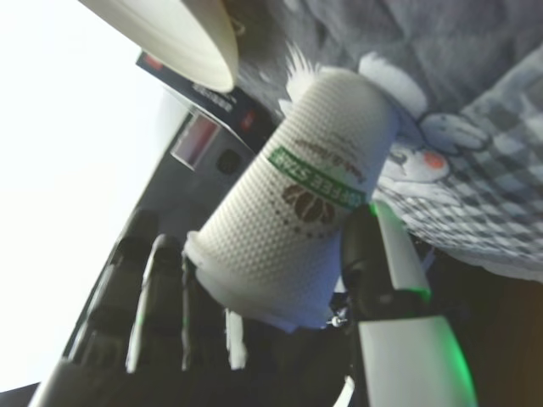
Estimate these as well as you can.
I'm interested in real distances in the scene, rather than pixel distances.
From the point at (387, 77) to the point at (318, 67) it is 4 centimeters.
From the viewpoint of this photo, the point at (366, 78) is 12 centimeters away.
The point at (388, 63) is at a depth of 11 centimeters.
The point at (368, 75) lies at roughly 12 centimeters from the camera.
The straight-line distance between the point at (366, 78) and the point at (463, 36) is 5 centimeters.
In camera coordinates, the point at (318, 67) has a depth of 14 centimeters.
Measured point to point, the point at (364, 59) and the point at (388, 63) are 1 centimeter apart.
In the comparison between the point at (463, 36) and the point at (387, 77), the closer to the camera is the point at (463, 36).
